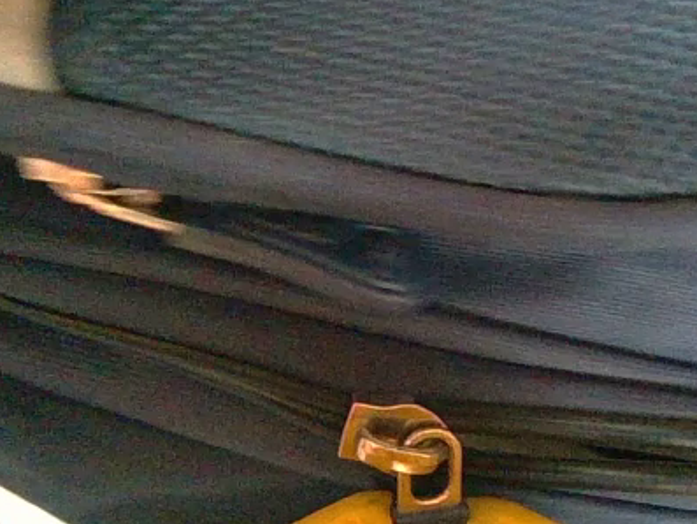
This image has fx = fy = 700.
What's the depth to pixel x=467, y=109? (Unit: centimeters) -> About 6.5 centimeters.
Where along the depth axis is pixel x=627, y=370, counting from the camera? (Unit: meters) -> Roughly 0.080 meters from the viewpoint.
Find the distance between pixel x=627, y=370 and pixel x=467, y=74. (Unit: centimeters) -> ~4.0 centimeters
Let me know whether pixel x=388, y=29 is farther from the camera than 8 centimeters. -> no
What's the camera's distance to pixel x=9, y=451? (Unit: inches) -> The depth is 4.3 inches.
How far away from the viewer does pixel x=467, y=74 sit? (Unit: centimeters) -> It's 6.5 centimeters away.
